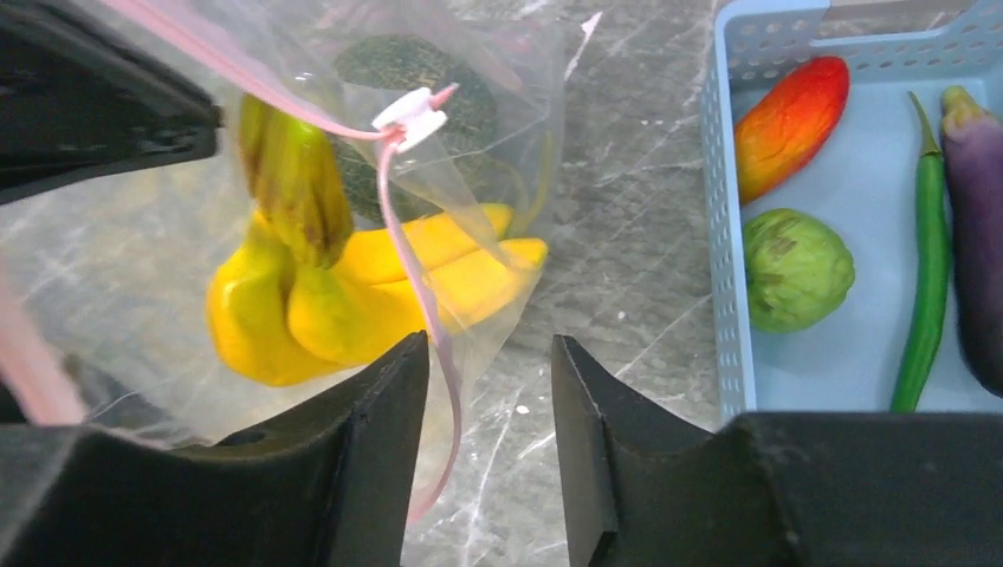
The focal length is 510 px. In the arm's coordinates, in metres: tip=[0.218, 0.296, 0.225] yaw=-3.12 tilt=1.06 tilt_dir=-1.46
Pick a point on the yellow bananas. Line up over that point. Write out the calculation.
Yellow bananas: pixel (356, 297)
Where the gripper would land: (551, 364)
Error right in the image ≈ -0.068 m
Error up in the image ≈ 0.024 m
Image right, in the arm's axes = (cos(yaw), sin(yaw)) = (cos(-3.12), sin(-3.12)) = (-1.000, -0.022)
Image up, in the arm's axes = (-sin(yaw), cos(yaw)) = (0.022, -1.000)
Move = error right * image right + error up * image up = -0.068 * (-1.000, -0.022) + 0.024 * (0.022, -1.000) = (0.069, -0.023) m
Target = tip + move = (0.218, 0.296) + (0.069, -0.023) = (0.287, 0.273) m
Distance to move = sqrt(0.069^2 + (-0.023)^2) = 0.073 m
Lined up to begin with (within 0.02 m)? 0.073 >= 0.02, so no
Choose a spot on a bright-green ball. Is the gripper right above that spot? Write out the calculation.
Bright-green ball: pixel (796, 267)
Where the gripper would land: (551, 364)
Error right in the image ≈ 0.141 m
Error up in the image ≈ 0.050 m
Image right, in the arm's axes = (cos(yaw), sin(yaw)) = (cos(-3.12), sin(-3.12)) = (-1.000, -0.022)
Image up, in the arm's axes = (-sin(yaw), cos(yaw)) = (0.022, -1.000)
Move = error right * image right + error up * image up = 0.141 * (-1.000, -0.022) + 0.050 * (0.022, -1.000) = (-0.140, -0.053) m
Target = tip + move = (0.218, 0.296) + (-0.140, -0.053) = (0.078, 0.243) m
Distance to move = sqrt((-0.140)^2 + (-0.053)^2) = 0.150 m
Lined up (within 0.02 m)? 0.150 >= 0.02, so no
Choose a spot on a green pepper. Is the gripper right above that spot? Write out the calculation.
Green pepper: pixel (924, 285)
Where the gripper would land: (551, 364)
Error right in the image ≈ 0.241 m
Error up in the image ≈ 0.049 m
Image right, in the arm's axes = (cos(yaw), sin(yaw)) = (cos(-3.12), sin(-3.12)) = (-1.000, -0.022)
Image up, in the arm's axes = (-sin(yaw), cos(yaw)) = (0.022, -1.000)
Move = error right * image right + error up * image up = 0.241 * (-1.000, -0.022) + 0.049 * (0.022, -1.000) = (-0.240, -0.054) m
Target = tip + move = (0.218, 0.296) + (-0.240, -0.054) = (-0.022, 0.242) m
Distance to move = sqrt((-0.240)^2 + (-0.054)^2) = 0.246 m
Lined up (within 0.02 m)? 0.246 >= 0.02, so no
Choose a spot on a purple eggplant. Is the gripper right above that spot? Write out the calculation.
Purple eggplant: pixel (976, 226)
Where the gripper would land: (551, 364)
Error right in the image ≈ 0.263 m
Error up in the image ≈ 0.081 m
Image right, in the arm's axes = (cos(yaw), sin(yaw)) = (cos(-3.12), sin(-3.12)) = (-1.000, -0.022)
Image up, in the arm's axes = (-sin(yaw), cos(yaw)) = (0.022, -1.000)
Move = error right * image right + error up * image up = 0.263 * (-1.000, -0.022) + 0.081 * (0.022, -1.000) = (-0.261, -0.087) m
Target = tip + move = (0.218, 0.296) + (-0.261, -0.087) = (-0.043, 0.209) m
Distance to move = sqrt((-0.261)^2 + (-0.087)^2) = 0.275 m
Lined up (within 0.02 m)? 0.275 >= 0.02, so no
